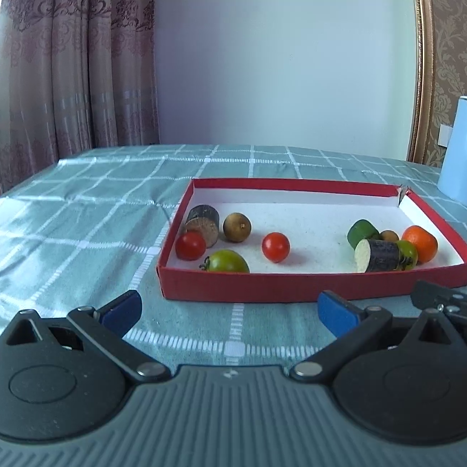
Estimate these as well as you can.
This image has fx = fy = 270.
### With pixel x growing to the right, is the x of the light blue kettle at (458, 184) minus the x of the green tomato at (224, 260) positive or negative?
Positive.

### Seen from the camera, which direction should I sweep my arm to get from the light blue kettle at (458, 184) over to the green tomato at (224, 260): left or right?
Left.

